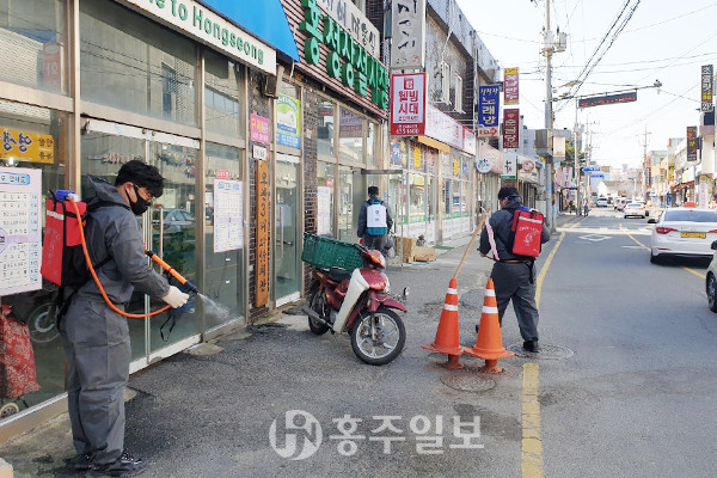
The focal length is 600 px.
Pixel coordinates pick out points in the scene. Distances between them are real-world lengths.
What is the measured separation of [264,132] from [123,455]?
5.14 metres

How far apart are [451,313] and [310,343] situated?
1.74 metres

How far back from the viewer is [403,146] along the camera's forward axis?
16.5 metres

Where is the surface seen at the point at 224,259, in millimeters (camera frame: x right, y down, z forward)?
(-1610, 250, 7145)

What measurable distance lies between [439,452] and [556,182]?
5379 centimetres

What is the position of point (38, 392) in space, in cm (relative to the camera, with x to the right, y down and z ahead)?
(-235, 113, 439)

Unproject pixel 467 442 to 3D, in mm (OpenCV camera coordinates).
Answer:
(752, 1400, 4102)

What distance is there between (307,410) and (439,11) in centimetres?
1681

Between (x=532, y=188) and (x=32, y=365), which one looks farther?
(x=532, y=188)

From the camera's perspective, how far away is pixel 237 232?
287 inches

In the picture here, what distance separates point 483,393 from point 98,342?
317cm

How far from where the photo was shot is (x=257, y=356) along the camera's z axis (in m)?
6.20

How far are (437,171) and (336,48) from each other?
11053 mm

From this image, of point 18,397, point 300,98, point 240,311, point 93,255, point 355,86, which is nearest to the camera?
point 93,255

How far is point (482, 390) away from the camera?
5.25 metres

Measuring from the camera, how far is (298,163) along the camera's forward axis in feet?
30.3

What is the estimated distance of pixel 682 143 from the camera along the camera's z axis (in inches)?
2554

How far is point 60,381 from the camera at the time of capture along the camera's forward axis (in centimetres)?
462

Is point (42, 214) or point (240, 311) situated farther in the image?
point (240, 311)

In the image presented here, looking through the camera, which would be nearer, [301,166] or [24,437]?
[24,437]

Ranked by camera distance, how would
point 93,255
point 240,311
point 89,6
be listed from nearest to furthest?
point 93,255 → point 89,6 → point 240,311

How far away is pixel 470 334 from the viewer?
289 inches

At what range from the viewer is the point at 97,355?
3.48m
